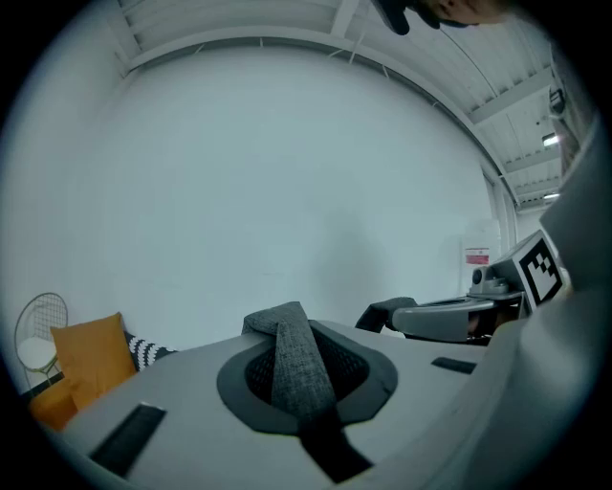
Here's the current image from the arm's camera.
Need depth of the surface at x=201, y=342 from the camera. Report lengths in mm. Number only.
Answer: 435
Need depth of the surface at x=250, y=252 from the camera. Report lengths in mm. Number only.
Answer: 499
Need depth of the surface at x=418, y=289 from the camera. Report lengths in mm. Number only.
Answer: 636
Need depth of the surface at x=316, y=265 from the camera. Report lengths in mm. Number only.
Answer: 542
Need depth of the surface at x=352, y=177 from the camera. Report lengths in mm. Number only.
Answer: 596
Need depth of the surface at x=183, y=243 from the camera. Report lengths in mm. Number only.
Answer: 446
